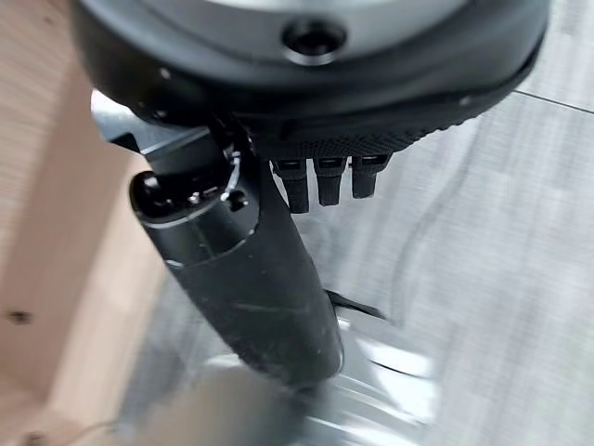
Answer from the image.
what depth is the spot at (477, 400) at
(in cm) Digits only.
53.9
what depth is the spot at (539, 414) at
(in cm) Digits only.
52.3
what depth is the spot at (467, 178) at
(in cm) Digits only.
58.4
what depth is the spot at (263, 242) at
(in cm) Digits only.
7.3
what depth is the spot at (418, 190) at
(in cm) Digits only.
59.3
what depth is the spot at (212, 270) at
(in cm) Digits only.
7.3
